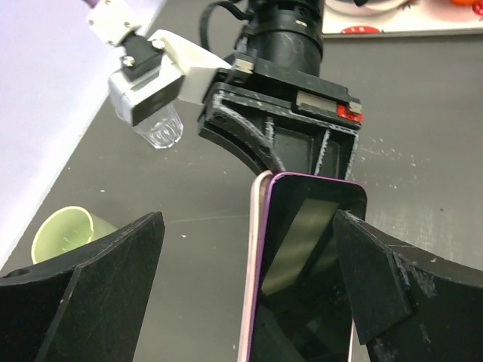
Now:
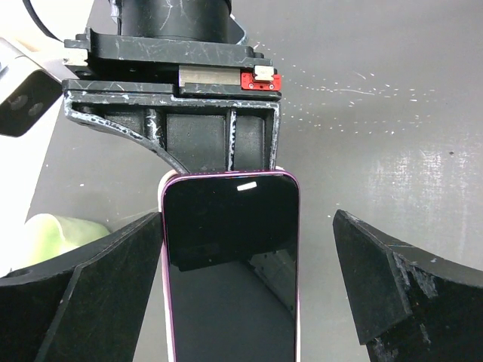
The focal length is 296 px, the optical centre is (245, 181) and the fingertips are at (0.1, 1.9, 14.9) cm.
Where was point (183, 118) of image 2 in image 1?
[283, 131]
